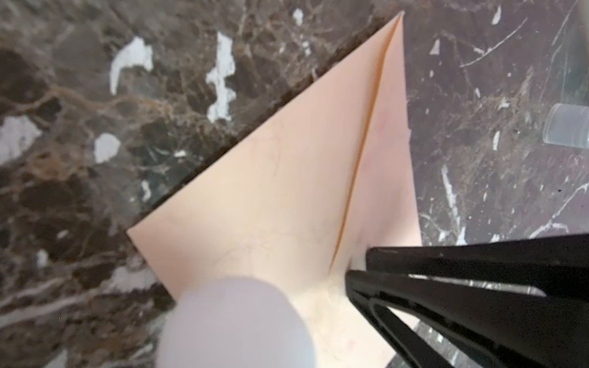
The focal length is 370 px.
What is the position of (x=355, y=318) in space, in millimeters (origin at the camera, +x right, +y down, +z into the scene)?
(26, 57, 173)

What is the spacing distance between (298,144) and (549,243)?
0.270 ft

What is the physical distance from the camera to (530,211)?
0.325m

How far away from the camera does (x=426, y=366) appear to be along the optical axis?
5.54 inches

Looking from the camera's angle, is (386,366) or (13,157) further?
(386,366)

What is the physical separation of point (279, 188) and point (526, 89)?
0.643 ft

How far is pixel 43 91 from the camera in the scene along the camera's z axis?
0.213 feet

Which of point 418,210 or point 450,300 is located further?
point 418,210

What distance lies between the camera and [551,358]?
0.097m

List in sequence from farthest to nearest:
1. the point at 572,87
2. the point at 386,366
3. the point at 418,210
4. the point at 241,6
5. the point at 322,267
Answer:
the point at 572,87 → the point at 386,366 → the point at 418,210 → the point at 322,267 → the point at 241,6

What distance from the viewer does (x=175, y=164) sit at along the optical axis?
0.296 feet

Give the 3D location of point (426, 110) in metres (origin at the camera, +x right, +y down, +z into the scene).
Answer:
(0.054, -0.029, 0.170)

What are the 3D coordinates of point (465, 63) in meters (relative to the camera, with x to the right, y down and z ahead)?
(0.075, -0.051, 0.184)

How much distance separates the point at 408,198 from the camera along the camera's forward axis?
0.178 metres

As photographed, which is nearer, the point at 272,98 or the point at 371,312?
the point at 272,98

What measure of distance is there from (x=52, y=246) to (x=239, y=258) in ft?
0.178

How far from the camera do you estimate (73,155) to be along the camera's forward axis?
0.072m

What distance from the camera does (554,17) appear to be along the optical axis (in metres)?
0.243

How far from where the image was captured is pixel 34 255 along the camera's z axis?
7.1 centimetres

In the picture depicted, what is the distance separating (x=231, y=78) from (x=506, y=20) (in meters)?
0.165

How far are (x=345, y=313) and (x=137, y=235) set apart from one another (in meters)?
0.106

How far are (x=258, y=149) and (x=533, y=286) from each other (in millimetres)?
96

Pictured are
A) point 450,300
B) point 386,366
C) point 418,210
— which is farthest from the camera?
point 386,366
